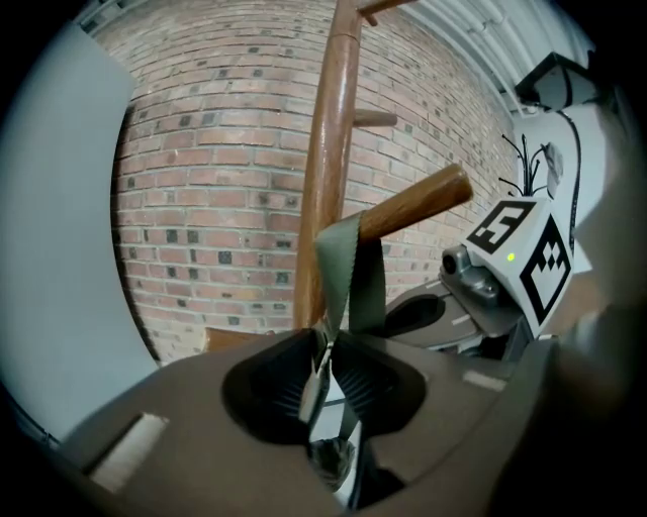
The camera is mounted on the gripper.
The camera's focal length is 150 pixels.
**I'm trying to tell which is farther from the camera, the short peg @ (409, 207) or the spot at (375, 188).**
the spot at (375, 188)

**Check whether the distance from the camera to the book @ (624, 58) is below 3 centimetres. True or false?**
book not found

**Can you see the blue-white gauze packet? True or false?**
false

